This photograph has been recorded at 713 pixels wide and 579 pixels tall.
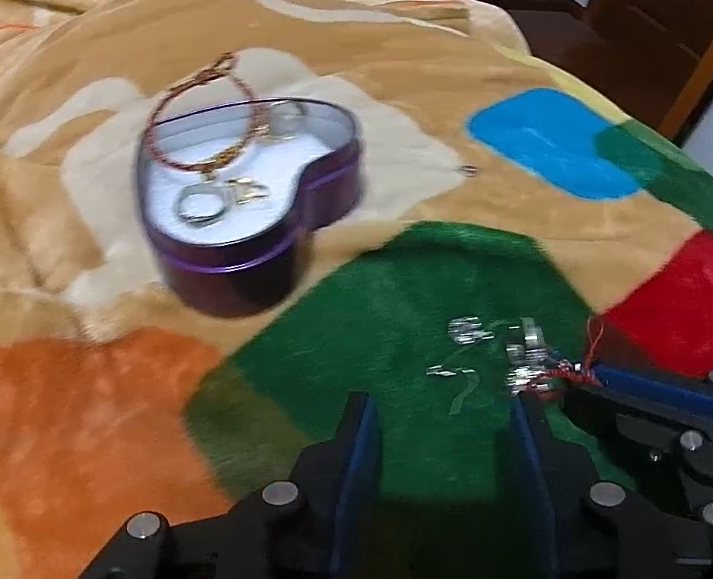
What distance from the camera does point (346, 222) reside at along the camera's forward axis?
198 mm

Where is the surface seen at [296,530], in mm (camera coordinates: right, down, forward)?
(-12, 42, 75)

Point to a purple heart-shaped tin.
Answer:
[262, 262]

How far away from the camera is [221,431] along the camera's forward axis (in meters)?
0.137

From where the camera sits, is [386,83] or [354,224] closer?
[354,224]

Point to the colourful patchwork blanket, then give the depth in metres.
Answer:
(65,407), 0.127 metres

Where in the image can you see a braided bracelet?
[194,118]

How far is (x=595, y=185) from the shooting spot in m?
0.221

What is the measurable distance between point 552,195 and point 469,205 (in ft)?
0.156

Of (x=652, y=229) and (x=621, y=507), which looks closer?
(x=621, y=507)

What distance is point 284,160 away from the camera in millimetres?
196

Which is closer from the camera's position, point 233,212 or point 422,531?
point 422,531

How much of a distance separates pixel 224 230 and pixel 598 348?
0.482 ft

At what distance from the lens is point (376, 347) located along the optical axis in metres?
0.164

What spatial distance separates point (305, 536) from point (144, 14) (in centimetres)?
32.9

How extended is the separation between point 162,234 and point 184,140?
0.214ft

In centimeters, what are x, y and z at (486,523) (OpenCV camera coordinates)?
(3.7, 7.1, 12.5)

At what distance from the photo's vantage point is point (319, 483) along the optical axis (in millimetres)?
85

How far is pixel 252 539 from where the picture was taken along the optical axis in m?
0.069

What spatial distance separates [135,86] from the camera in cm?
23.9
